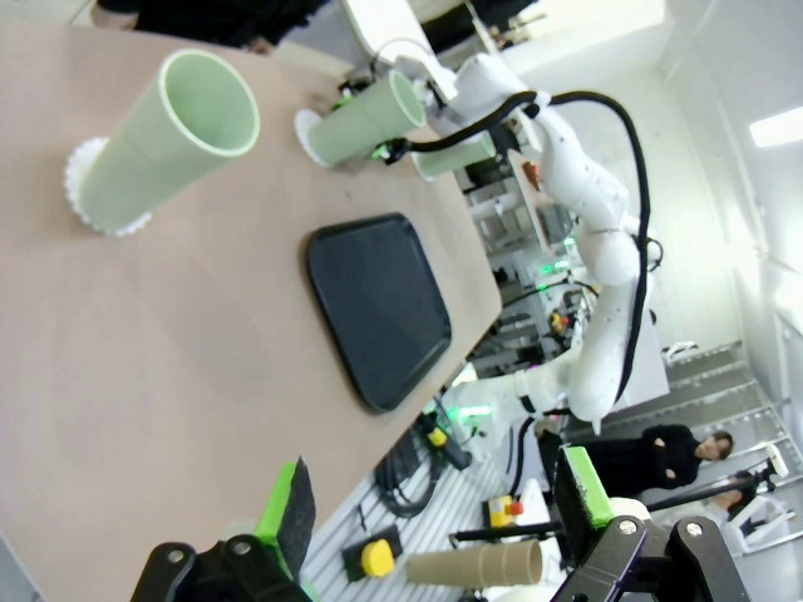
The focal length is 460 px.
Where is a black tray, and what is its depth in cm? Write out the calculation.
Pixel: (374, 287)
Edges: (350, 223), (414, 385)
Apparent size = sqrt((414 - 350)**2 + (385 - 223)**2) = 174 px
True size ~ 26.4 cm
Distance from the camera = focal length * true size / apparent size = 460 * 26.4 / 174 = 69.8 cm
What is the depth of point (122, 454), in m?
0.298
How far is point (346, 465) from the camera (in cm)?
52.2
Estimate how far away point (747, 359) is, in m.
4.012
